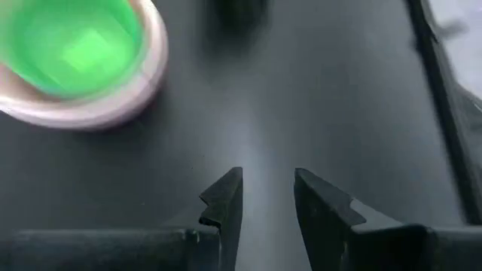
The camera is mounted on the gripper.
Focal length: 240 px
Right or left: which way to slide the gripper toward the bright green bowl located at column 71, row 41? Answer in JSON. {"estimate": "left"}
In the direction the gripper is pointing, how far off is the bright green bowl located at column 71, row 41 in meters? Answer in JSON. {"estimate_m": 0.211}
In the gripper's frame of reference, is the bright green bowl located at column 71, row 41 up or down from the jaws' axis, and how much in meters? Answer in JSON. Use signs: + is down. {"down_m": -0.060}
